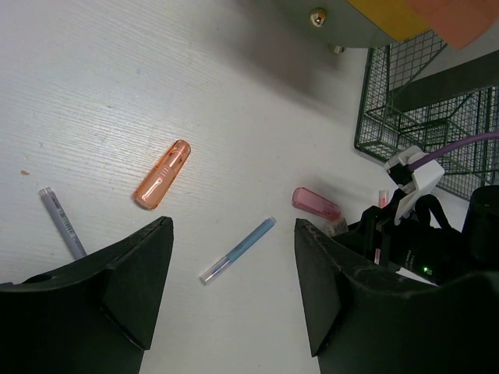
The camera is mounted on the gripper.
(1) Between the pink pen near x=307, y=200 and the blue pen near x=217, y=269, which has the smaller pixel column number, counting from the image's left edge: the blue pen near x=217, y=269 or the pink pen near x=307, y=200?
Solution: the blue pen
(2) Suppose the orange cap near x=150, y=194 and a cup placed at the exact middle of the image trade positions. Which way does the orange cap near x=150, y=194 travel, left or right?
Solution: right
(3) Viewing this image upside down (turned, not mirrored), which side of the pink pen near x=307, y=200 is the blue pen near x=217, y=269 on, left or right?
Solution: right
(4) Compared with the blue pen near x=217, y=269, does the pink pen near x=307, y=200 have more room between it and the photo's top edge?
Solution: no
